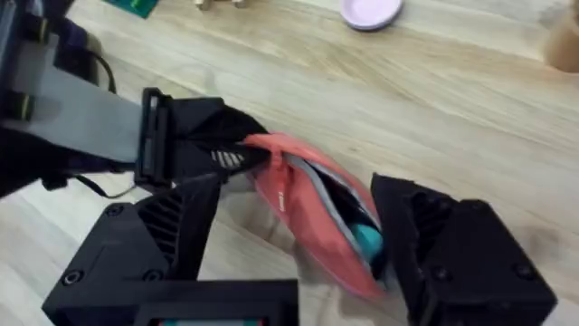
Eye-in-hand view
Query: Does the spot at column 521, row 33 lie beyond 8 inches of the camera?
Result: Yep
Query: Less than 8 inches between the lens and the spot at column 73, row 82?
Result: Nope
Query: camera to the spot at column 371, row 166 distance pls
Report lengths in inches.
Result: 15.3 inches
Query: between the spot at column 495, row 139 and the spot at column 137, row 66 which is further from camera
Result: The spot at column 137, row 66
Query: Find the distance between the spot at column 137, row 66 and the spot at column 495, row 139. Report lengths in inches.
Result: 20.8 inches
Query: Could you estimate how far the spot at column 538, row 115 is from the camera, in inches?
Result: 13.8 inches
